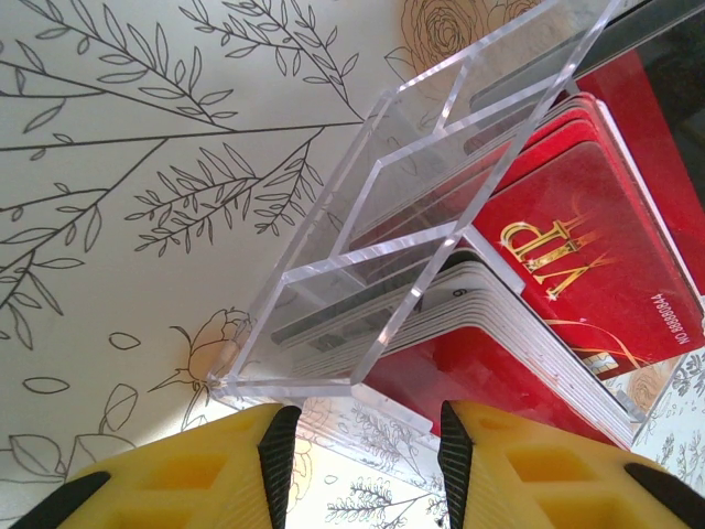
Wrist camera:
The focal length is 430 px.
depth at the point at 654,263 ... 9.6 cm
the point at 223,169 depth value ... 10.0 cm
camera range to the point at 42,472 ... 8.6 cm
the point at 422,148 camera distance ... 10.0 cm
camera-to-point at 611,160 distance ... 7.8 cm
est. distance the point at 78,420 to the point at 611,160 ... 11.7 cm
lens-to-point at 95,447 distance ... 9.0 cm
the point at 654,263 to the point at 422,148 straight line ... 5.9 cm
